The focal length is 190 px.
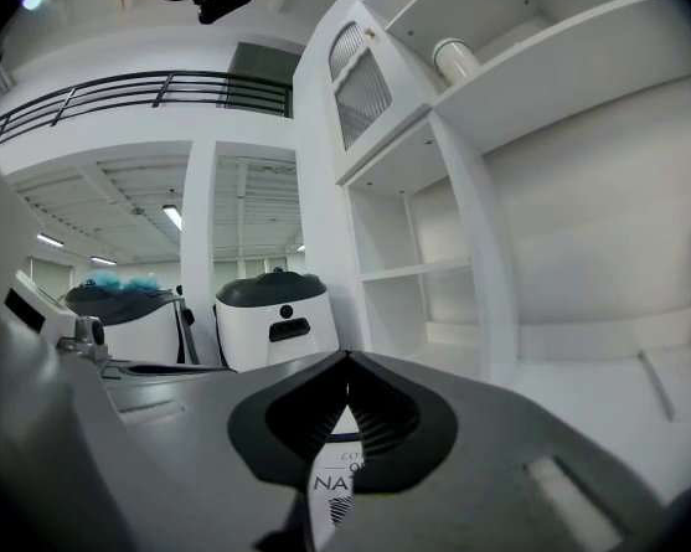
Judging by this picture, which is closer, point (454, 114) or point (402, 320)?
point (454, 114)

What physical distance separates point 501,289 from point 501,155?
1.092 feet

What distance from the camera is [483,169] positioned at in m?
0.30

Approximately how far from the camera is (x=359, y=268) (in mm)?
433

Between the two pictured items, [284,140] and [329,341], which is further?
[284,140]

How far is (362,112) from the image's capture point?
0.33 metres

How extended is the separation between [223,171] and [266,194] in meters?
0.85

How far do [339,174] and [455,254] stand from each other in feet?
1.27

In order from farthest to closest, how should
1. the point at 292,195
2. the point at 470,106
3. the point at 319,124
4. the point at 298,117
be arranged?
the point at 292,195
the point at 298,117
the point at 319,124
the point at 470,106

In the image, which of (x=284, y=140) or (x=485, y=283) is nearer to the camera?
(x=485, y=283)

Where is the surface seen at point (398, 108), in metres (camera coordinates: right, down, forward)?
(0.093, -0.295, 0.249)

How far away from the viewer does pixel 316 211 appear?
50.13 inches

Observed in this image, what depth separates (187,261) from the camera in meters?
1.10

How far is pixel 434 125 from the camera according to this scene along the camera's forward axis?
0.727 ft

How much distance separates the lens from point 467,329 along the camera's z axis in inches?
17.26

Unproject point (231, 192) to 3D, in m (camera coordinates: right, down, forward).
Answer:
(-1.729, -1.221, 2.401)

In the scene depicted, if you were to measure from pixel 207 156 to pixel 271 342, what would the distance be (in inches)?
63.26

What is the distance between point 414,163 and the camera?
1.150ft

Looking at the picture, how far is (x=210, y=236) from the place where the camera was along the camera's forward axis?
1290 millimetres

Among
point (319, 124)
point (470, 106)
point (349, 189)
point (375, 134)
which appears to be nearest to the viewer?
point (470, 106)

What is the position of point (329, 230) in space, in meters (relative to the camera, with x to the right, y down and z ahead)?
(-0.102, -0.284, 1.131)

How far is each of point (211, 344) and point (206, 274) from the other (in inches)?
19.40

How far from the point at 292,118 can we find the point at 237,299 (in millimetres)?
2155
